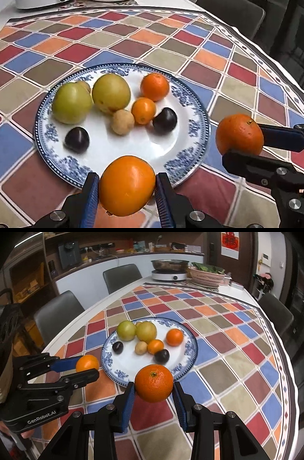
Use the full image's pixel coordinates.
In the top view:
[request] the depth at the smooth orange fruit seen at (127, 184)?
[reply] 10.6 centimeters.
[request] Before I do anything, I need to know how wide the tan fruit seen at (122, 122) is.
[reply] 2.7 centimeters.
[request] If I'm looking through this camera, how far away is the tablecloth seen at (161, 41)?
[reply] 42.7 centimeters.
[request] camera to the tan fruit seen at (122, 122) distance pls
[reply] 22.7 centimeters.
